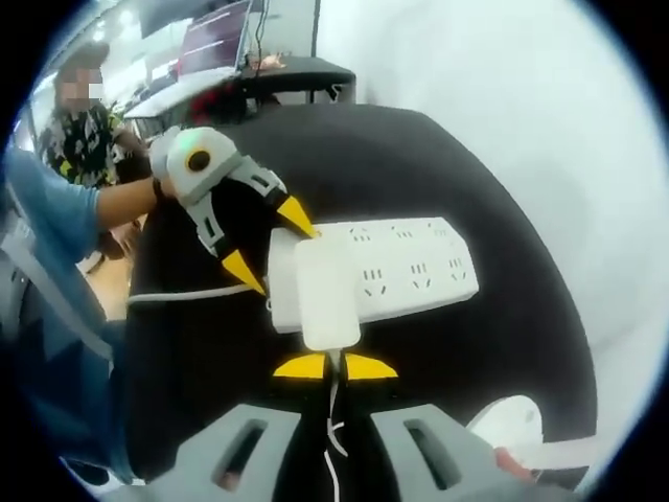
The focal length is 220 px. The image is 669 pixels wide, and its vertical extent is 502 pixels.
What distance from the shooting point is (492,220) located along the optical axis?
0.306 m

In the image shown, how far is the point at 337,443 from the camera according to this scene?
134mm

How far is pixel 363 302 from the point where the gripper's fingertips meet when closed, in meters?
0.055

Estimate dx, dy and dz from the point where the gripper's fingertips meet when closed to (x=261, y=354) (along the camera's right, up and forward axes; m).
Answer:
(-0.076, -0.032, 0.044)

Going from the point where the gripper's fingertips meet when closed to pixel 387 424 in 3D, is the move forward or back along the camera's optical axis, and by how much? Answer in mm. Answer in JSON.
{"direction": "back", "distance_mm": 77}

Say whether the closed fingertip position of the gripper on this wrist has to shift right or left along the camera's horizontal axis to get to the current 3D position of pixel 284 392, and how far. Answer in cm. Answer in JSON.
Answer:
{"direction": "left", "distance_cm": 3.0}

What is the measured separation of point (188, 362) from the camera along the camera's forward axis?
0.507 feet

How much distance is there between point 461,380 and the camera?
0.550 feet

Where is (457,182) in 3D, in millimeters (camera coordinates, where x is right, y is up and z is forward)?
(223, 132, 351)

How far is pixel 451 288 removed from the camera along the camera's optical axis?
194 mm

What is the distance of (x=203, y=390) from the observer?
14.3cm

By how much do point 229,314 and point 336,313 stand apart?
0.122 metres

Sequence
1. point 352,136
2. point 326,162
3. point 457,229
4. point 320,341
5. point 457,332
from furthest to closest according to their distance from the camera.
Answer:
point 352,136, point 326,162, point 457,229, point 457,332, point 320,341

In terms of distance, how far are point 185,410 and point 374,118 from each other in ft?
2.098

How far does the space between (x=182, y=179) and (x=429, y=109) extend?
73.5cm

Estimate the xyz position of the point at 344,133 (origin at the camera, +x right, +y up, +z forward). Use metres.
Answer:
(0.017, 0.246, 0.406)

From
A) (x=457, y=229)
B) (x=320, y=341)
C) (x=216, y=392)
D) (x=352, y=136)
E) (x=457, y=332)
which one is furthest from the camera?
(x=352, y=136)

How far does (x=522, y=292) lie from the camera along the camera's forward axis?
0.757ft

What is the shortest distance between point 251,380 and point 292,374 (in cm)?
11.2

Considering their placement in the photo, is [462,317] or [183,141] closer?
[183,141]

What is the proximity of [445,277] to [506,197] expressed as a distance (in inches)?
13.27

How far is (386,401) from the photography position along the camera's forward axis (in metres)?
0.063

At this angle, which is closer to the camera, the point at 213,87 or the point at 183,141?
the point at 183,141

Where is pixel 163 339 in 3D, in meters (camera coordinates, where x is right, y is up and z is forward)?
(-0.173, -0.086, 0.161)

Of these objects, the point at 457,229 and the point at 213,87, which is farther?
the point at 213,87

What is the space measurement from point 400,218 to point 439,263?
0.312 ft

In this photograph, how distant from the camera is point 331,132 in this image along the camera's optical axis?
1.323 feet
